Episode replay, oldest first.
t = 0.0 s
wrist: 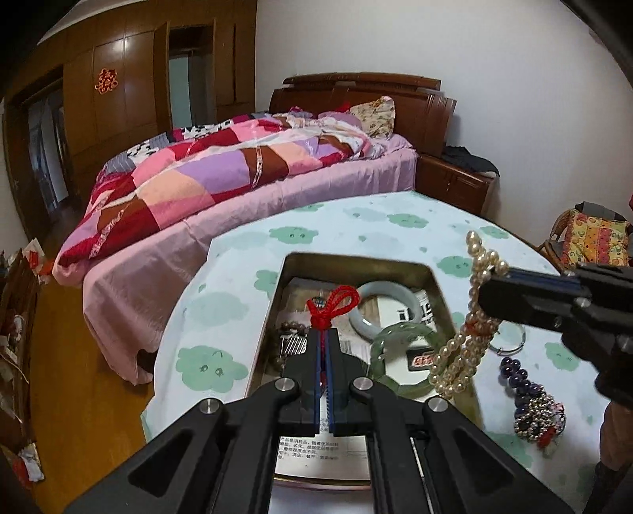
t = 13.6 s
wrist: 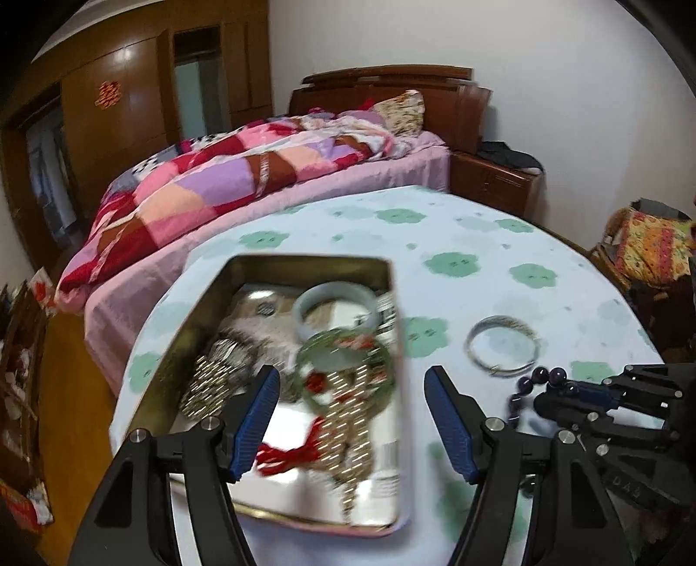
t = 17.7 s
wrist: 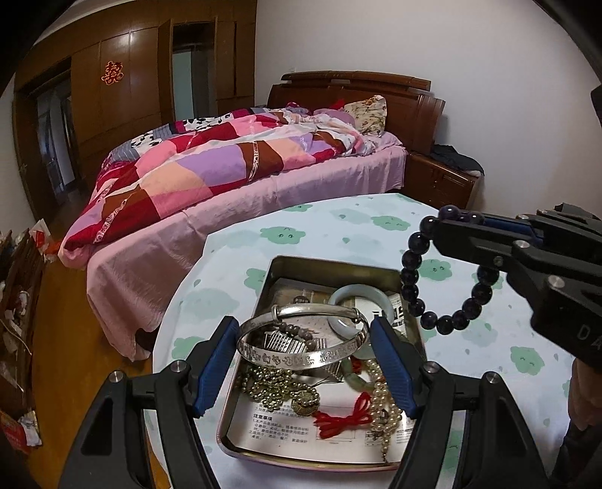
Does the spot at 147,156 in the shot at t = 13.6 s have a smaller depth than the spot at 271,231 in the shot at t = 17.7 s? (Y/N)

N

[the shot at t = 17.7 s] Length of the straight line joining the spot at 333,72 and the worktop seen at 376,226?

Approx. 220.8 centimeters

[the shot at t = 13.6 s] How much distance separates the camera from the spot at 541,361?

Approx. 18.7 centimeters

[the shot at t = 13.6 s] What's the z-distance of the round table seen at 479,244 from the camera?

Approx. 31.2 centimeters

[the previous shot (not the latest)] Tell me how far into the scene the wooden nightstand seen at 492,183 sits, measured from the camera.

Approx. 128.1 centimeters

